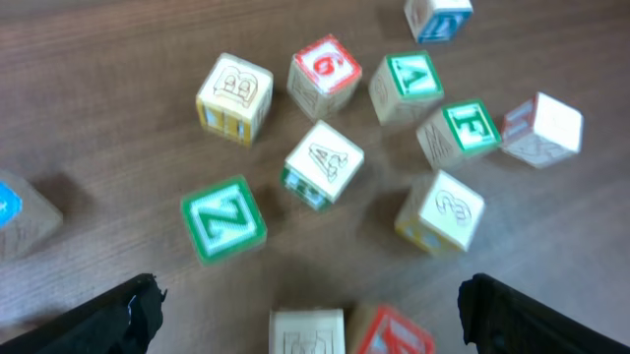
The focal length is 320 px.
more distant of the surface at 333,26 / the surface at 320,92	The surface at 333,26.
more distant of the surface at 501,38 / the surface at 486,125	The surface at 501,38.
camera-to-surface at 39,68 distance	7.1 in.
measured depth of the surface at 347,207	7.3 in.
